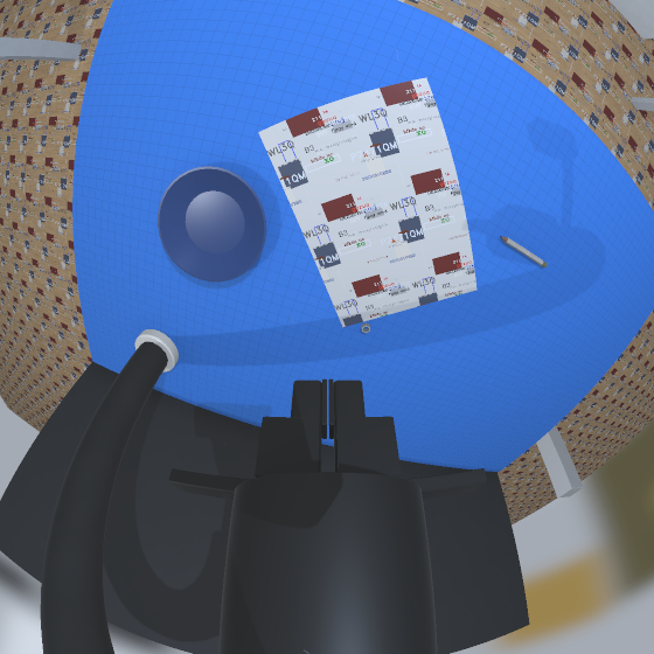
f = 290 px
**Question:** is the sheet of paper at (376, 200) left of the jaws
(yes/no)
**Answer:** no

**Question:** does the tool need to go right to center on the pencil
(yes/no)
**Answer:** yes

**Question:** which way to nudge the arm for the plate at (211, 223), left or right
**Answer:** left

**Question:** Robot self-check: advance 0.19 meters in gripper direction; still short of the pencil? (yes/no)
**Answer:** yes

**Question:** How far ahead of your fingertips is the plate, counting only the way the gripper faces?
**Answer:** approx. 0.274 meters

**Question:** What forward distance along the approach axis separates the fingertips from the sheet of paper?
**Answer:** approx. 0.269 meters

